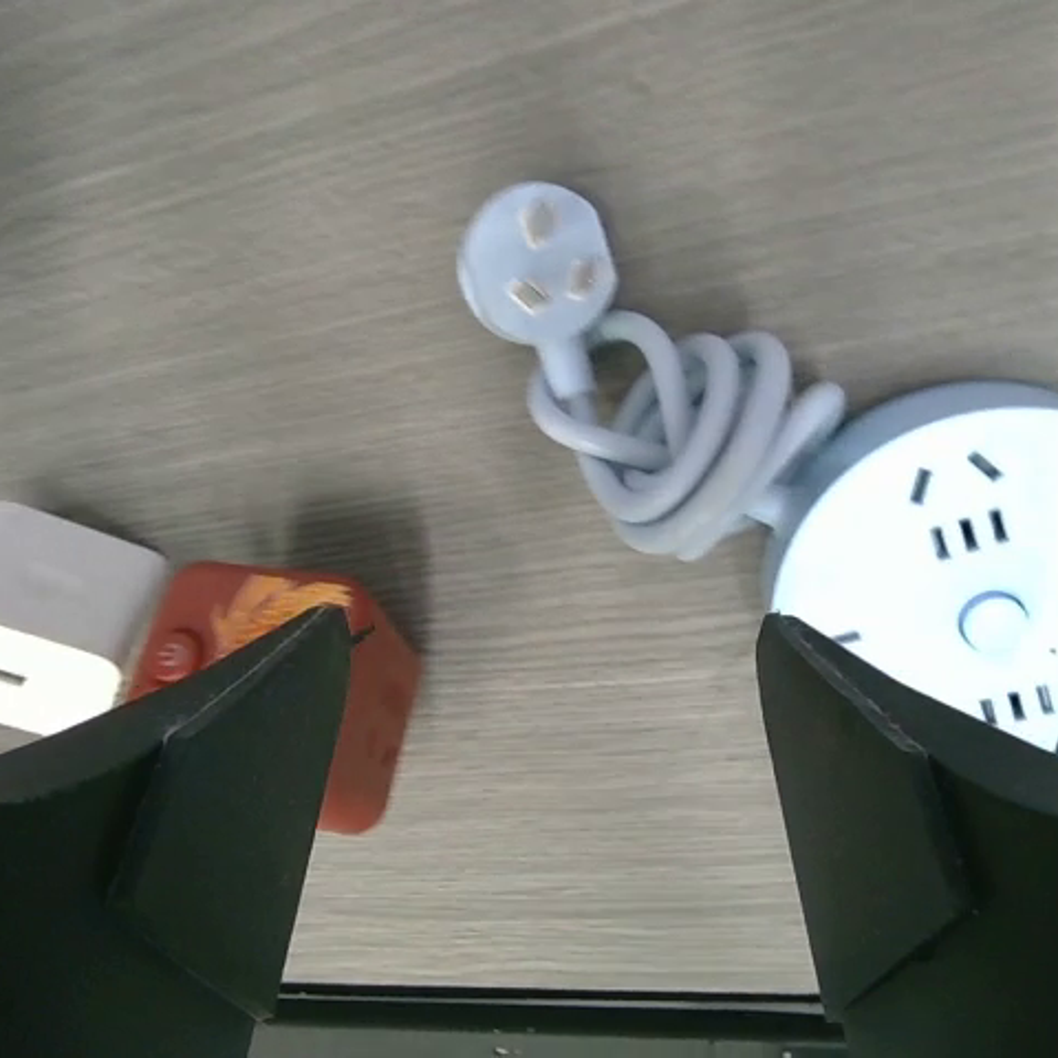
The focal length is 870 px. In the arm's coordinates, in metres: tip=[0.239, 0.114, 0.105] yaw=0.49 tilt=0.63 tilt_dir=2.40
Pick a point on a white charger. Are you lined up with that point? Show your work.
White charger: at (20, 627)
Where the gripper would land if lowered vertically: (609, 542)
Error right in the picture ≈ -0.149 m
Error up in the picture ≈ -0.028 m
Picture right, in the arm's axes = (cos(yaw), sin(yaw)) = (cos(0.49), sin(0.49)) = (0.882, 0.471)
Picture up, in the arm's axes = (-sin(yaw), cos(yaw)) = (-0.471, 0.882)
Move = error right × picture right + error up × picture up = -0.149 × (0.882, 0.471) + (-0.028) × (-0.471, 0.882) = (-0.118, -0.095) m
Target = tip + move = (0.239, 0.114) + (-0.118, -0.095) = (0.121, 0.019) m
Distance to move = √((-0.118)² + (-0.095)²) = 0.151 m
Lined up (within 0.02 m)? 0.151 ≥ 0.02, so no
